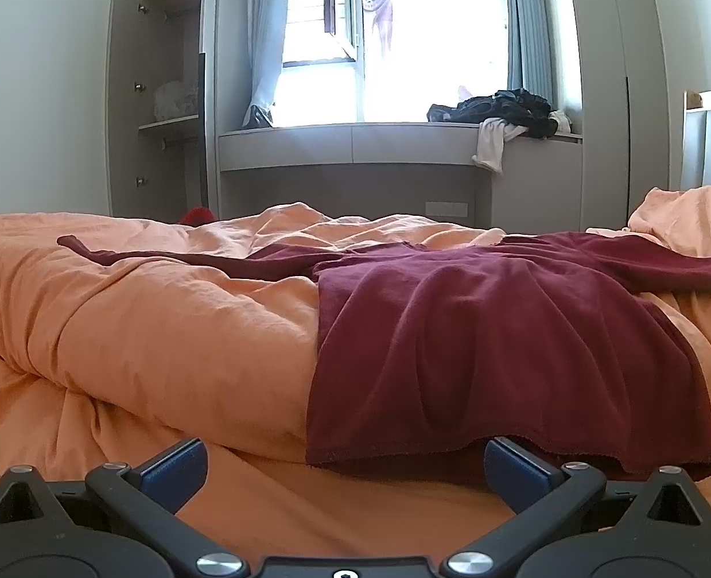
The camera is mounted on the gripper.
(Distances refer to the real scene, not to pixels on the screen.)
| Distance (pixel [19, 128], pixel [388, 173]) | 1.98 metres |
| deeper object, pixel [92, 147] vs pixel [471, 271] | pixel [92, 147] |
| pixel [388, 173] z-depth | 2.50 metres |
| range delta pixel [195, 196] minus pixel [269, 260] | 2.10 metres |
